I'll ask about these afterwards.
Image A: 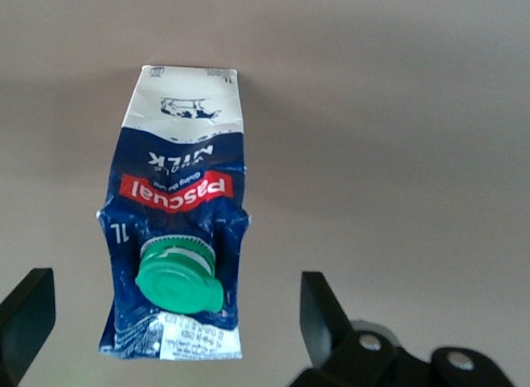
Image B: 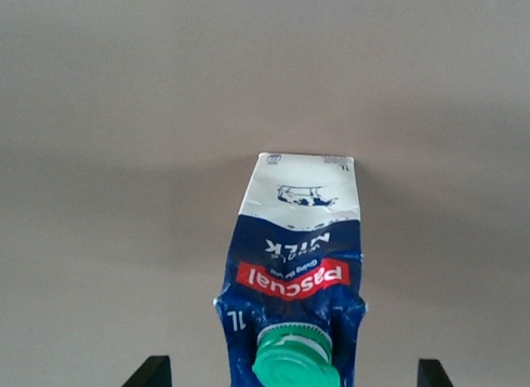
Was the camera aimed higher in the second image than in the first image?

yes

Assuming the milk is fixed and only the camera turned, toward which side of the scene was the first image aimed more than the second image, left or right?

right

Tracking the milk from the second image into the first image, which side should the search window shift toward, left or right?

left

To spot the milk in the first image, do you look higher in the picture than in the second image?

yes

